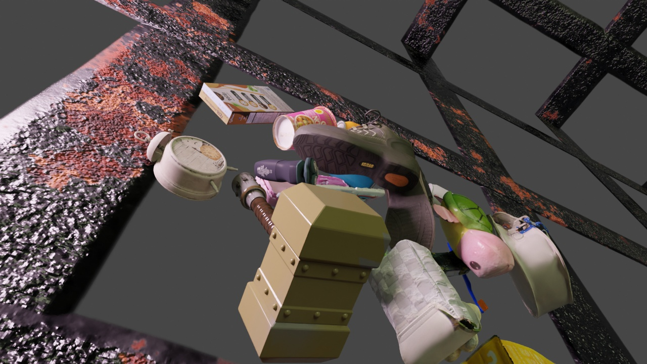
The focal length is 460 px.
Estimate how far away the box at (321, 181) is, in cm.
81.2
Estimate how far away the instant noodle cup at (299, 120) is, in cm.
96.0
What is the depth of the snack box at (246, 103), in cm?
99.9
